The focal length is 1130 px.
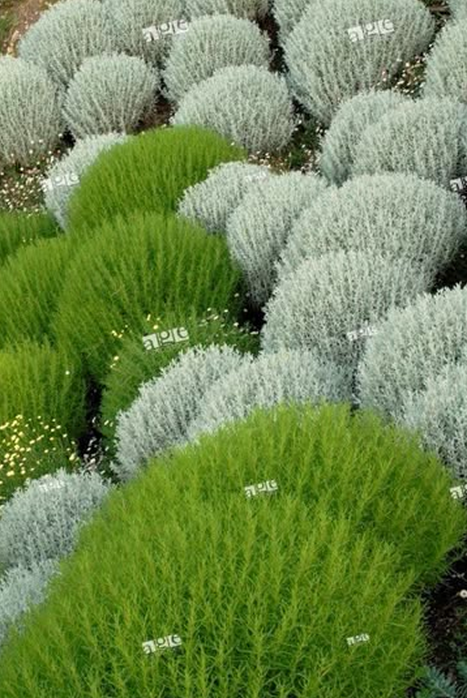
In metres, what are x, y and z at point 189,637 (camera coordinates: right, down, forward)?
(-0.12, 0.80, 3.10)

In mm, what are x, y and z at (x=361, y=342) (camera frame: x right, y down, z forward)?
(630, -32, 5524)

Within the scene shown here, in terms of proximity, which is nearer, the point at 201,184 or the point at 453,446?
the point at 453,446

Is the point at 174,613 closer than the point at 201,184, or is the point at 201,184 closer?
the point at 174,613

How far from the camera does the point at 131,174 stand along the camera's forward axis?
7.43 metres

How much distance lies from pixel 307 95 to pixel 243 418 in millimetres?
4781

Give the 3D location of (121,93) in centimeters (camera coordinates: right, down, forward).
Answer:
(-92, -210, 928)

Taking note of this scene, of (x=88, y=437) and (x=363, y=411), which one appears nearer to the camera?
(x=363, y=411)

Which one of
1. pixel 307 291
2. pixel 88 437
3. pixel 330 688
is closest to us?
pixel 330 688

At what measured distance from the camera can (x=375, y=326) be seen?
5.40m

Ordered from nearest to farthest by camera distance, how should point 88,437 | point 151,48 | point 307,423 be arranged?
point 307,423
point 88,437
point 151,48

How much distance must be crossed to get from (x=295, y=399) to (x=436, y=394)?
0.58 meters

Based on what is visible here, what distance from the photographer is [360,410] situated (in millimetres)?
4528

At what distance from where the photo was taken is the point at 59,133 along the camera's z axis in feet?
32.0

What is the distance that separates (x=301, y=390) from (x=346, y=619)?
1.73 metres

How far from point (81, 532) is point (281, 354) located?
134cm

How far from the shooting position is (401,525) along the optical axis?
3789 mm

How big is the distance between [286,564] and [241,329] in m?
3.09

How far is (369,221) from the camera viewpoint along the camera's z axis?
601 centimetres

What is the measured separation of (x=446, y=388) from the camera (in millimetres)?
4353

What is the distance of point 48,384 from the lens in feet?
20.6

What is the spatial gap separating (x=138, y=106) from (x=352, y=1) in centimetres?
203

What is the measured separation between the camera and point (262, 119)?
8.30m
